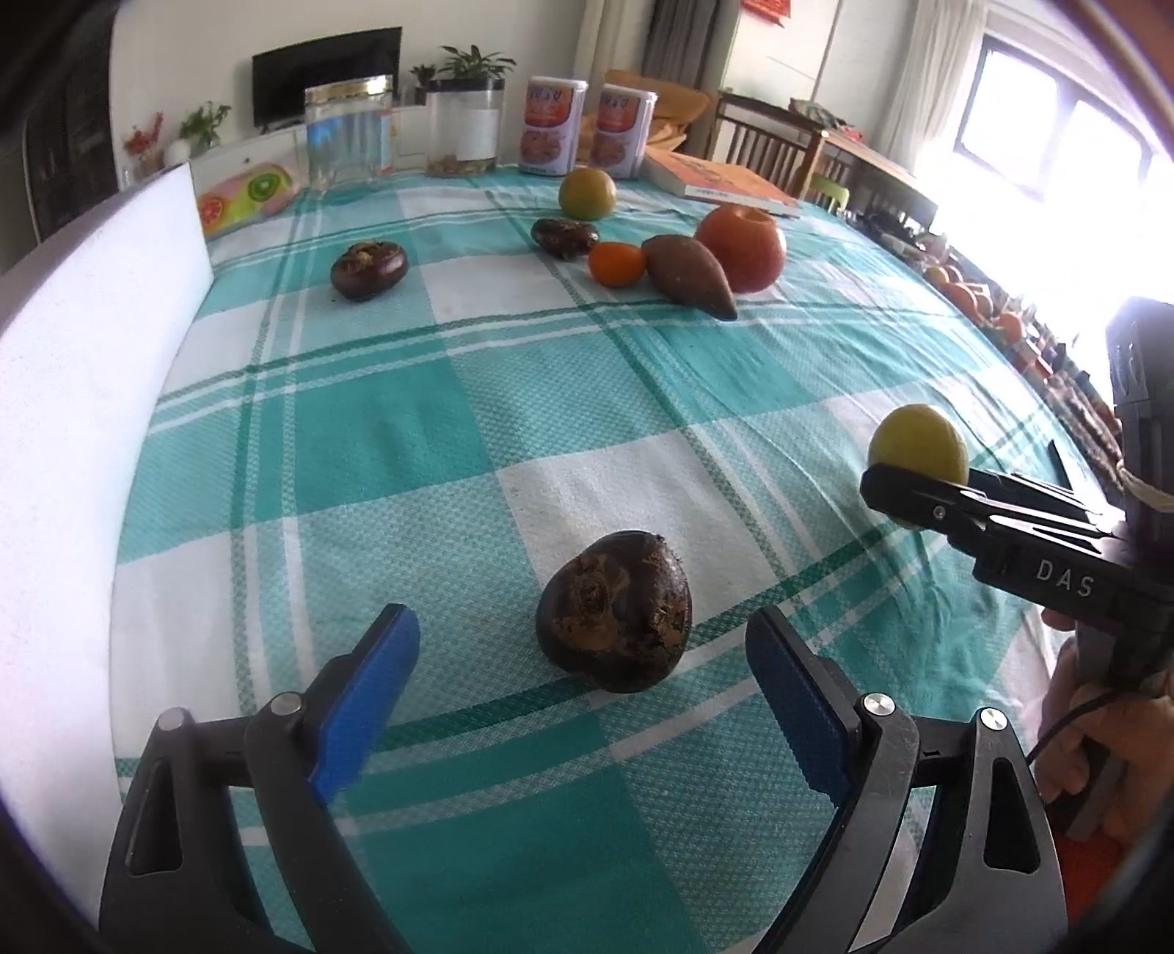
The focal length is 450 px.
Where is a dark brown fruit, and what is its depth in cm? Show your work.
Pixel: (617, 610)
Endpoints: (556, 664), (682, 570)
Apparent size = sqrt((682 - 556)^2 + (664 - 570)^2) = 157 px
Real size ≈ 4.0 cm
Depth = focal length * real size / apparent size = 450 * 4.0 / 157 = 11.5 cm
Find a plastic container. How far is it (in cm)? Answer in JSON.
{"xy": [552, 117], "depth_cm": 35.6}
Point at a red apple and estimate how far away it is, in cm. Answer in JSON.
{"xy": [743, 236], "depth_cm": 25.0}
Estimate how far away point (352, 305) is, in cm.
21.3
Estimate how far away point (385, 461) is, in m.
0.154
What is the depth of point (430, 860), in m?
0.081
